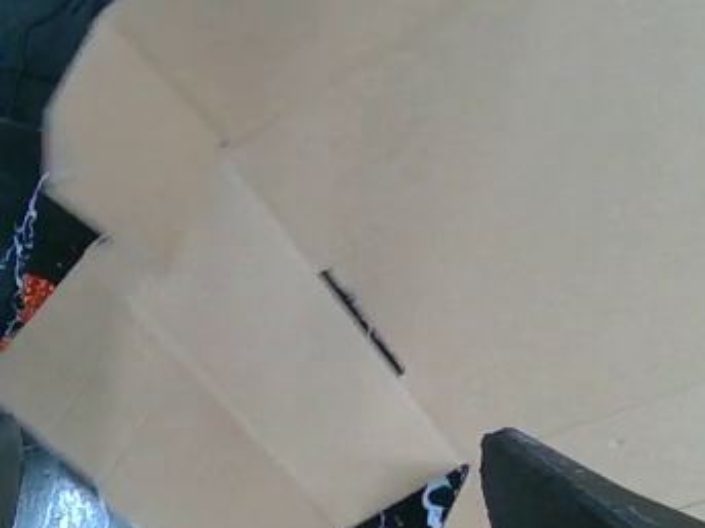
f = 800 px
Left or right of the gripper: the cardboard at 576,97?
right
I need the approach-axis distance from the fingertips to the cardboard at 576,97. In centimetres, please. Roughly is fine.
13 cm
